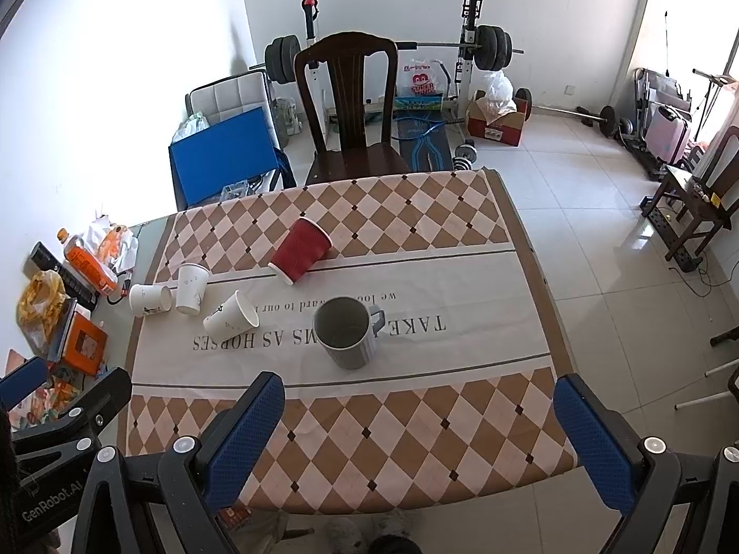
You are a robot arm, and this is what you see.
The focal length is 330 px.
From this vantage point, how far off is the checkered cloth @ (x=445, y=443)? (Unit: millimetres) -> I'd say 446 mm.
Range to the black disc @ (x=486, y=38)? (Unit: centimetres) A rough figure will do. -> I'd say 153 cm.
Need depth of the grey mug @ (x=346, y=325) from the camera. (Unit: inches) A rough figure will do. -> 20 in or so.
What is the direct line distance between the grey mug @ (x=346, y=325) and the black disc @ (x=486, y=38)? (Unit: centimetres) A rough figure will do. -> Straight line: 194 cm.
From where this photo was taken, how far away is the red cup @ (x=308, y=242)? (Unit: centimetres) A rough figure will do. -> Somewhere near 57 cm.
